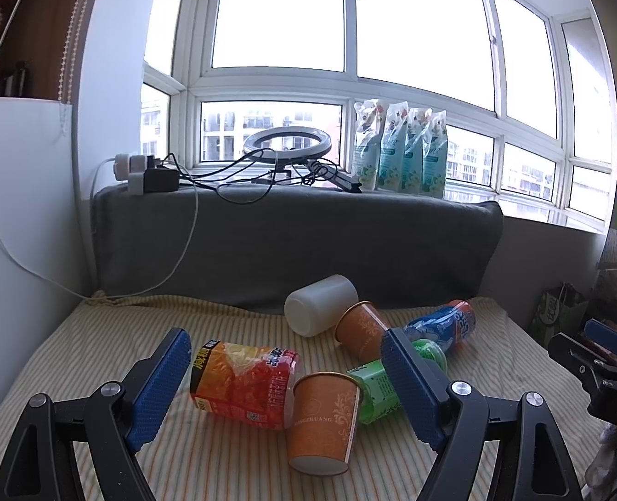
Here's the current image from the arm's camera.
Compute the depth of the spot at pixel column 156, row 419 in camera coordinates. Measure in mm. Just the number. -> 70
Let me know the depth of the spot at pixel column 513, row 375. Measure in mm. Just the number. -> 307
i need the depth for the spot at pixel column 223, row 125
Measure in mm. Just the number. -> 1137
